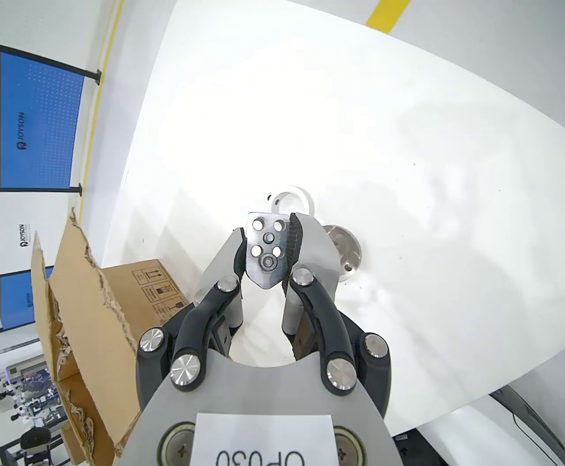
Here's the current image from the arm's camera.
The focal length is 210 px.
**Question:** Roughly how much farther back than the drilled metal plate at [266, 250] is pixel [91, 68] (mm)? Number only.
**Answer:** 1919

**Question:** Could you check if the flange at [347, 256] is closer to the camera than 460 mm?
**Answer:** yes

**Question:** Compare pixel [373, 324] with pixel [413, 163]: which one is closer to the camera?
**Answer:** pixel [413, 163]

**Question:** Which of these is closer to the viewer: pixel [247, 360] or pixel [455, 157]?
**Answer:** pixel [455, 157]

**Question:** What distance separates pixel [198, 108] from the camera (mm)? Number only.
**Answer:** 307

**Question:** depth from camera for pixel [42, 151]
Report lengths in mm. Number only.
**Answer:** 2128

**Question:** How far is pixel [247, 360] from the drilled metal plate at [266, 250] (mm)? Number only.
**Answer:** 249

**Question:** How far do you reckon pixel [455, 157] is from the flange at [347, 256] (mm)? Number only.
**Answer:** 116

